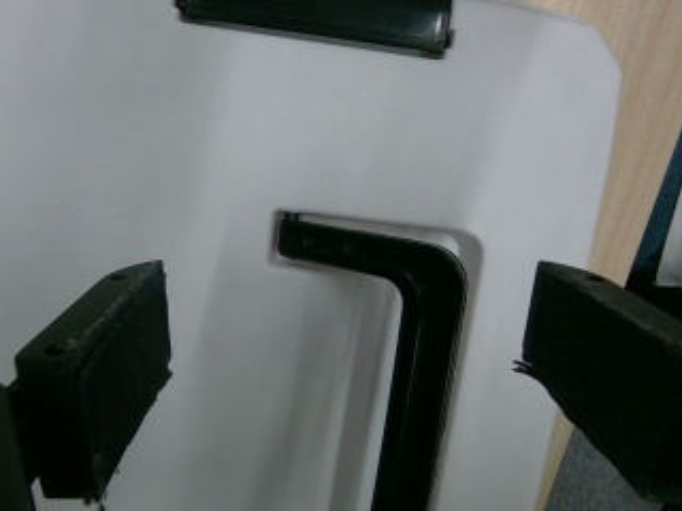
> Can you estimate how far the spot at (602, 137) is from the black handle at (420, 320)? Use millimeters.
Roughly 77mm.
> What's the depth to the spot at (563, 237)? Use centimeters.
Depth: 14.1cm.
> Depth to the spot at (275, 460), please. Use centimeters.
Depth: 14.6cm.
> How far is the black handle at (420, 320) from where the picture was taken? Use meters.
It's about 0.114m away.
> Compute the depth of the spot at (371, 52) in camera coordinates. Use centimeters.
It's roughly 12.6cm from the lens.
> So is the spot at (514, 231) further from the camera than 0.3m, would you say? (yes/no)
no
